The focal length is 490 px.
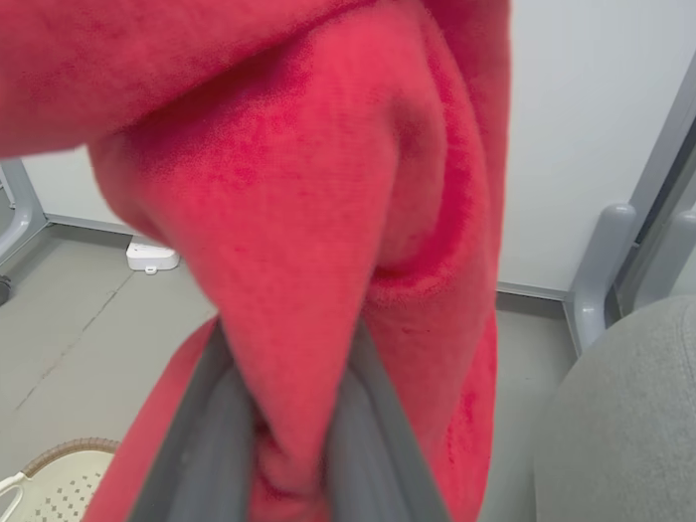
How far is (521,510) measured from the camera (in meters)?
0.602

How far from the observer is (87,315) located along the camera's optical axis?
779 mm

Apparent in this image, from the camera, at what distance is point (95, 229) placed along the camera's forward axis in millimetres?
862

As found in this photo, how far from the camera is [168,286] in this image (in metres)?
0.844

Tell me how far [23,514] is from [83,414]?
0.729ft

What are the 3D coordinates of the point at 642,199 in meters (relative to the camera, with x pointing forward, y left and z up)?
(0.651, -0.374, 0.079)

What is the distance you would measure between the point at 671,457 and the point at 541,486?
0.184 metres

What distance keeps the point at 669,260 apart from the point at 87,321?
877 mm

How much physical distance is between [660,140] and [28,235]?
0.993 meters

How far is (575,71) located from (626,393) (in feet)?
1.194

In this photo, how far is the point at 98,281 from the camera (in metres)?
0.841

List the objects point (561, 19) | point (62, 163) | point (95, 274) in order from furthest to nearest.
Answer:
point (95, 274) > point (62, 163) > point (561, 19)

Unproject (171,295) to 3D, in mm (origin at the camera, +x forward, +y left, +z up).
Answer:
(826, 309, -61)

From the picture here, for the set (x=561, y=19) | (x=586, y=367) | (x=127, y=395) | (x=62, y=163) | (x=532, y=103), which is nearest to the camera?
(x=586, y=367)

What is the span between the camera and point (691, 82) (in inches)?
21.53

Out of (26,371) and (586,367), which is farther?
(26,371)

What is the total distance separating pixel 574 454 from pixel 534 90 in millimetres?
392

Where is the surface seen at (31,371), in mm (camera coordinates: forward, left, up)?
(692, 481, -170)

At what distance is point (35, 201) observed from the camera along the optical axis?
0.841 metres

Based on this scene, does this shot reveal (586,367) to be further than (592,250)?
No

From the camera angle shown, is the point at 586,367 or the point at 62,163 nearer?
the point at 586,367

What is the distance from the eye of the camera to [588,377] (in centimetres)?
43.8

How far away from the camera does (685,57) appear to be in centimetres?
53.0
